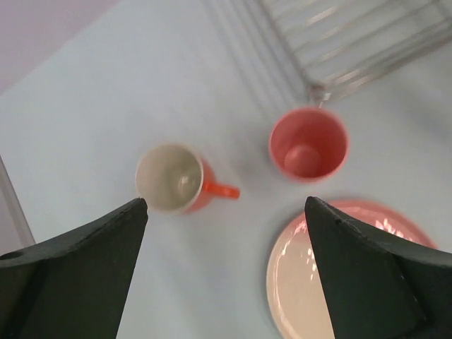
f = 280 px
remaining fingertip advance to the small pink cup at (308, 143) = 18 centimetres
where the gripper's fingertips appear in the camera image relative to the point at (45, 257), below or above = above
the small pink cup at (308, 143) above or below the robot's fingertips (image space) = above
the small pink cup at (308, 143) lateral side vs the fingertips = right
